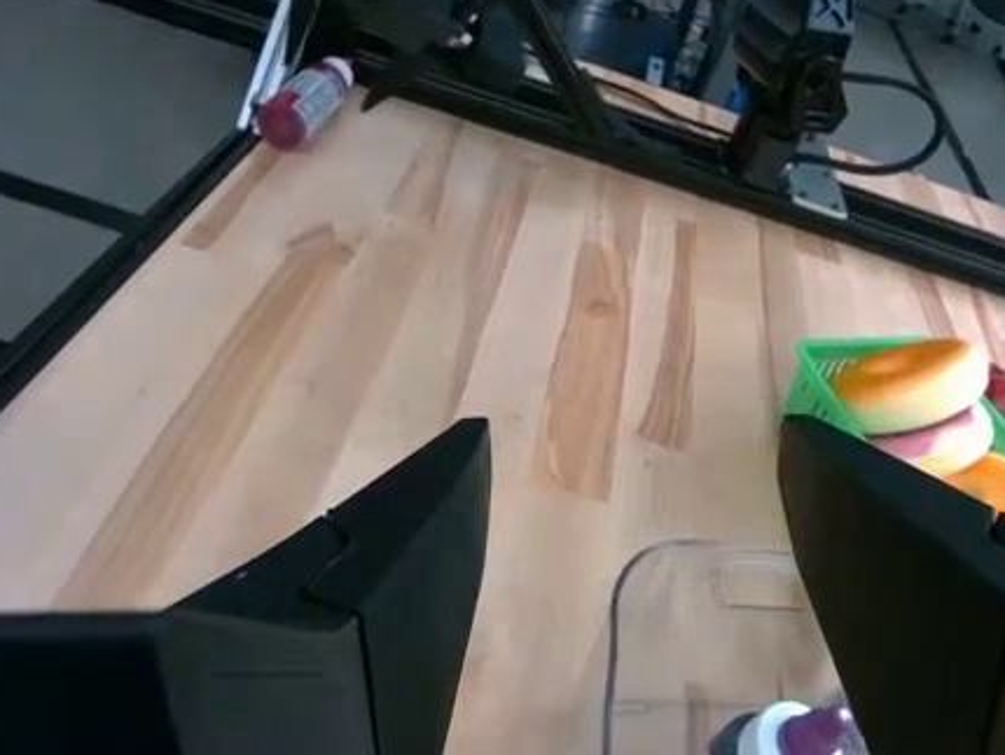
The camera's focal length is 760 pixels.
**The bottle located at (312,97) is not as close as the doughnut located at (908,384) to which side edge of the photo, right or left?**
right

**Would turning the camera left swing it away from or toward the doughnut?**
away from

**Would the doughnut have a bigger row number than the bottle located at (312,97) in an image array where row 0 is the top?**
yes

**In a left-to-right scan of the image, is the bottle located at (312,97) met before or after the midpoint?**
before

